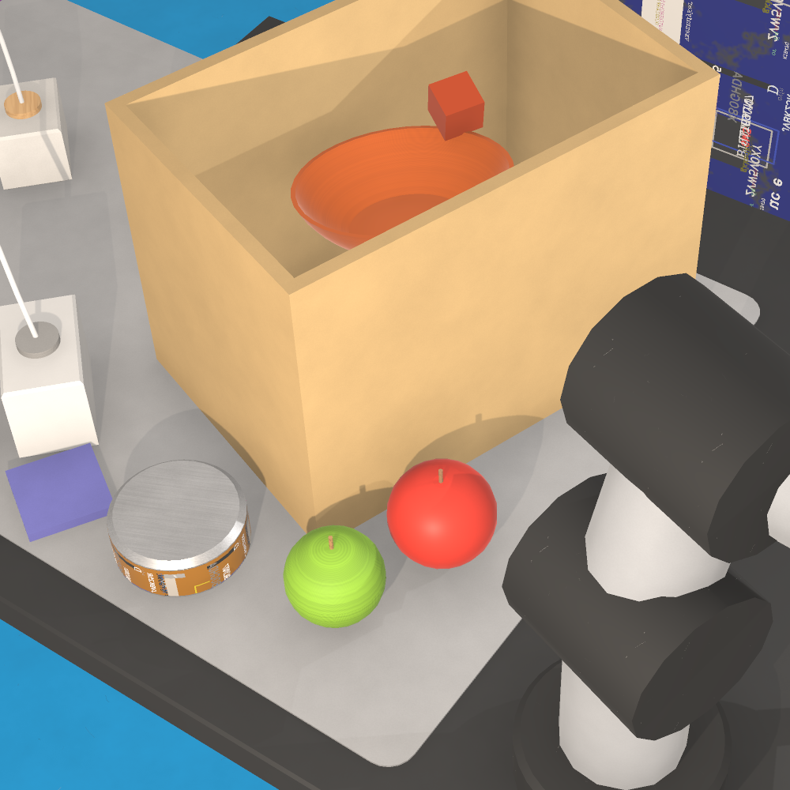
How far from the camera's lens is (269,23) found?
1457 millimetres

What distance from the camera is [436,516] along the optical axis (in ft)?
3.405

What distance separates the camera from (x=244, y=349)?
1037mm

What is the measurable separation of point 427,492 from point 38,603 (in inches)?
9.73

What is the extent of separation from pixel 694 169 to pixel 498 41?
192 millimetres

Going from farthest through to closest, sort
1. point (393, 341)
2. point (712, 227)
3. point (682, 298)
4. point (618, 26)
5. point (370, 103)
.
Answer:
point (712, 227) → point (370, 103) → point (618, 26) → point (393, 341) → point (682, 298)

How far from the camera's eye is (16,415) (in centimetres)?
112.2

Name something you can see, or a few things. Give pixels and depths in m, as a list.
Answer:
- tile (59, 491): 1.124 m
- bowl (389, 179): 1.151 m

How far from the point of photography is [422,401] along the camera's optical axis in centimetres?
106.4

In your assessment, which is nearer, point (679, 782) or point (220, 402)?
point (679, 782)

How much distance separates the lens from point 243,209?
1.155 meters

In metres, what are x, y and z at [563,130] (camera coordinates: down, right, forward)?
(-0.178, 0.114, 1.199)

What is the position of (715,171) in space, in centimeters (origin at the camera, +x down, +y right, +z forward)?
(-19.2, 27.5, 152.7)

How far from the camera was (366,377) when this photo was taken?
1.016 meters

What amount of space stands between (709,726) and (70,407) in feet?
1.455

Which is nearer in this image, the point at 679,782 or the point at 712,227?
the point at 679,782

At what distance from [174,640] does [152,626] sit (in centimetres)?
1.8

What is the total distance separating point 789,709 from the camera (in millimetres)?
1008
